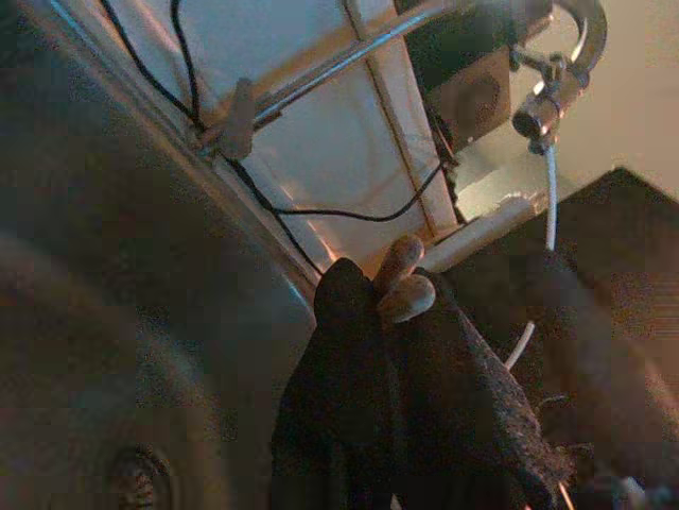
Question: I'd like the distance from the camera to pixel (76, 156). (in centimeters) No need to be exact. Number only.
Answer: 30

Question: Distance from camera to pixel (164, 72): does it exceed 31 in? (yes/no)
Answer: no

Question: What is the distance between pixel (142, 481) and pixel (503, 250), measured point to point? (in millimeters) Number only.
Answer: 451

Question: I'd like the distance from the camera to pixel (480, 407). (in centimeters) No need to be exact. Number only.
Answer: 6

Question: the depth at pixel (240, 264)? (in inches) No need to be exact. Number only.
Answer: 17

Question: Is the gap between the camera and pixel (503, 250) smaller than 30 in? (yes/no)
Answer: yes

